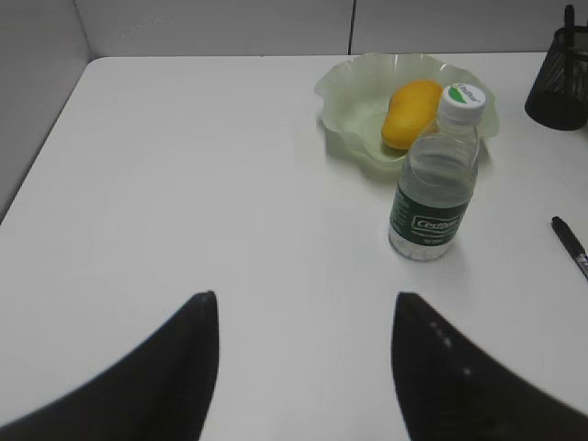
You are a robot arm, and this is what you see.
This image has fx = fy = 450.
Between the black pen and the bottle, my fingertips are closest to the bottle.
